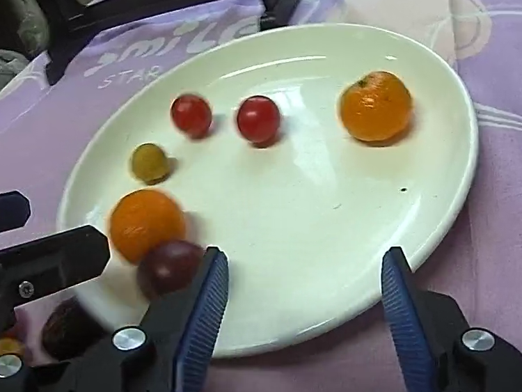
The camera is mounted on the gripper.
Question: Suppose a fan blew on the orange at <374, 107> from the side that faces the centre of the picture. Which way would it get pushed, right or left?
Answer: right

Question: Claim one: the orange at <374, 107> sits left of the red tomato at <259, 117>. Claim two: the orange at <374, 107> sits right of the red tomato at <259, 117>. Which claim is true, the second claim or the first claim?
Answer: the second claim

